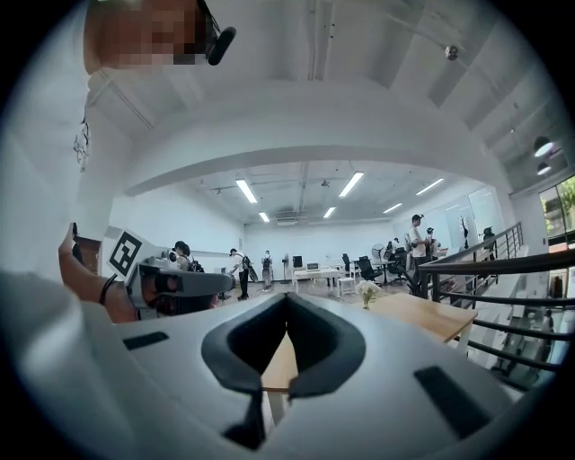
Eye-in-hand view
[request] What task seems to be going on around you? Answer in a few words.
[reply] recording demonstrations with hand-held grippers
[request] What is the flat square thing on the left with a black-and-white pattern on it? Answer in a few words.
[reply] a printed fiducial marker
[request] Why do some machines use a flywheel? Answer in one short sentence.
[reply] A flywheel stores rotational energy and helps keep the machine's speed steady.
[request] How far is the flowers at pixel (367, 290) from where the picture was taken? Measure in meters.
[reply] 0.68 meters.
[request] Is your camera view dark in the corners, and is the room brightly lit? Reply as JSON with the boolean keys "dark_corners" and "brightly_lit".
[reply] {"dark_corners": true, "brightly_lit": true}
